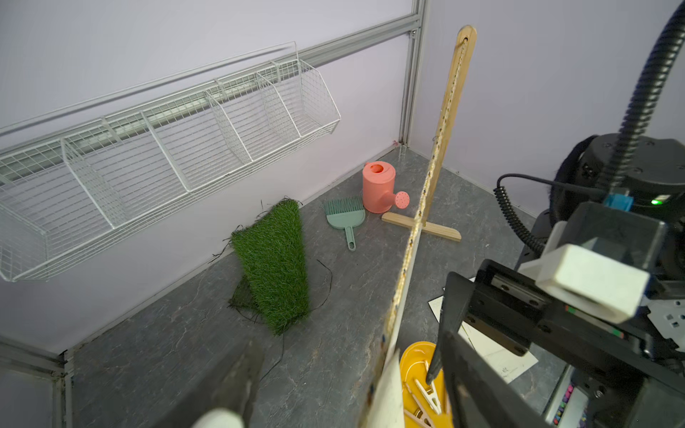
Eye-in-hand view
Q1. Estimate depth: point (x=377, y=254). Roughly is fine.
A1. around 0.65 meters

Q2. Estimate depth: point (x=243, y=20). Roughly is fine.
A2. around 0.46 meters

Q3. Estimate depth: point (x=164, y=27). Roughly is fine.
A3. around 0.40 meters

